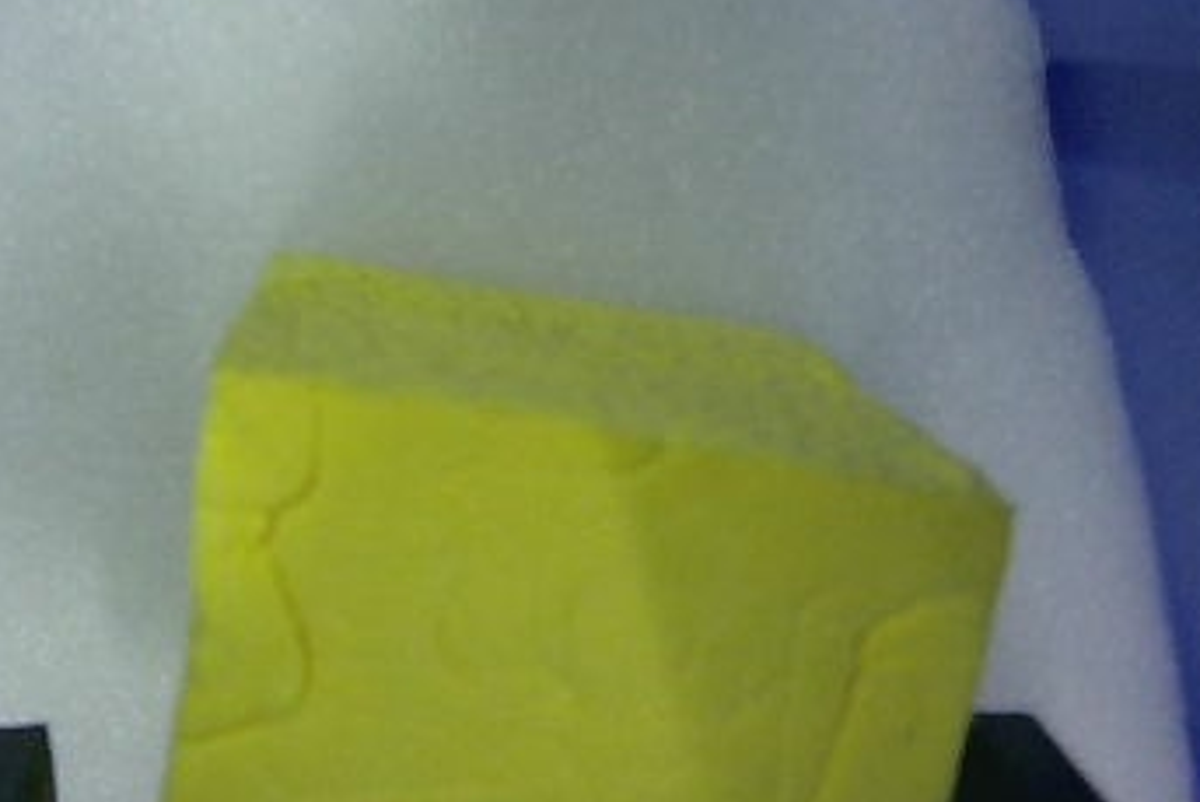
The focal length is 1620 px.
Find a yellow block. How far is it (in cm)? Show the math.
Position in the image: (582, 695)
Edge pixels: (194, 640), (956, 750)
Size in the image = √((956 − 194)² + (750 − 640)²) = 770 px
Real size ≈ 5.6 cm
Depth = focal length × real size ÷ size in the image = 1620 × 5.6 ÷ 770 = 11.8 cm
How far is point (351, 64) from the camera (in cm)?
17.6
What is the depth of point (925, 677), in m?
0.117
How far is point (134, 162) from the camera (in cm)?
17.7
